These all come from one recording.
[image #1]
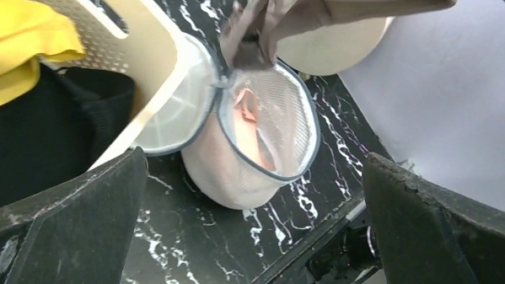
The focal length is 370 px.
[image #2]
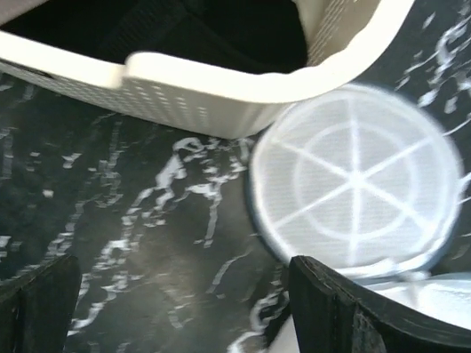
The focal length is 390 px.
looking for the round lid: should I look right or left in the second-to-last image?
left
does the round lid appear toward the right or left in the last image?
right
